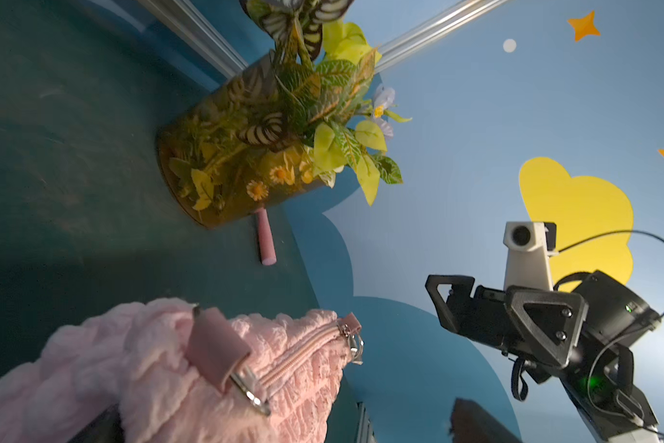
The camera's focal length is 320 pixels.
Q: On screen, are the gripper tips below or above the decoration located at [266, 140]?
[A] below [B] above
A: [A]
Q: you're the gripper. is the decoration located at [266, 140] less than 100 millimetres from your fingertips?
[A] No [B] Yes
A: [A]
